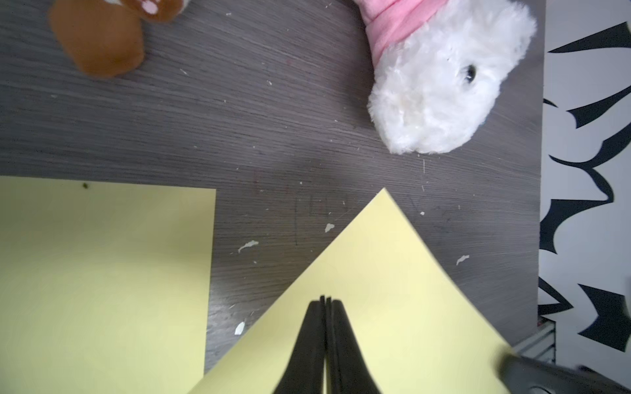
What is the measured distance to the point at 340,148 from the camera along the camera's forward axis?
220 mm

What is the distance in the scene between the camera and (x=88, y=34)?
0.410 feet

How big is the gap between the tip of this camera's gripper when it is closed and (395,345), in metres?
0.094

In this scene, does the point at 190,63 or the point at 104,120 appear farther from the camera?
the point at 190,63

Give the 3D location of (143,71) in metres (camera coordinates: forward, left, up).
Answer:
(0.145, 0.115, 0.075)

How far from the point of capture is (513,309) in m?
0.403

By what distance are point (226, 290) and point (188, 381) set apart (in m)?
0.061

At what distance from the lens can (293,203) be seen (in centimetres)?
19.7

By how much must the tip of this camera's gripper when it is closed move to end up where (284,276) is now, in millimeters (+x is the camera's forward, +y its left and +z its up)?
(97, 29, -19)

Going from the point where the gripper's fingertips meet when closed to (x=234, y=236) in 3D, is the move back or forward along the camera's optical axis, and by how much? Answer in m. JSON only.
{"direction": "forward", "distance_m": 0.078}

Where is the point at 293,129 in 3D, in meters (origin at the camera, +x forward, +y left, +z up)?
(0.196, 0.021, 0.052)

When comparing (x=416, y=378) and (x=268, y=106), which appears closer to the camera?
(x=416, y=378)

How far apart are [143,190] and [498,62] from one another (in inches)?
10.32

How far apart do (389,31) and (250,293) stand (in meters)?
0.230

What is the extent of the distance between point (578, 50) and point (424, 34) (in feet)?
1.992

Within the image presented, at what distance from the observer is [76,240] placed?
13.0 cm

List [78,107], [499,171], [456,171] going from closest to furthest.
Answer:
[78,107]
[456,171]
[499,171]

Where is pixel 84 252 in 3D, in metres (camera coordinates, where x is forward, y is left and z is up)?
(0.131, 0.140, -0.034)

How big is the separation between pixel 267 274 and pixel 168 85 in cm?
15.1

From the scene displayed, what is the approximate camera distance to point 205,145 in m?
0.163

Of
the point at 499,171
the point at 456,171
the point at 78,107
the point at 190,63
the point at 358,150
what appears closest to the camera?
the point at 78,107

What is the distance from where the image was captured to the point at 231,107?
0.171 meters

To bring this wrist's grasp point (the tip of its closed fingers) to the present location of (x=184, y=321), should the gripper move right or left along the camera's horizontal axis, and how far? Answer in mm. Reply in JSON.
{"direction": "left", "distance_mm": 94}

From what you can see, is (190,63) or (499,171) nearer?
(190,63)

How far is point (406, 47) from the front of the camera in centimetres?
16.5

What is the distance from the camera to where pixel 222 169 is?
0.169 m

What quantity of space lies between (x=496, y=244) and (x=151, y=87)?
1.611ft
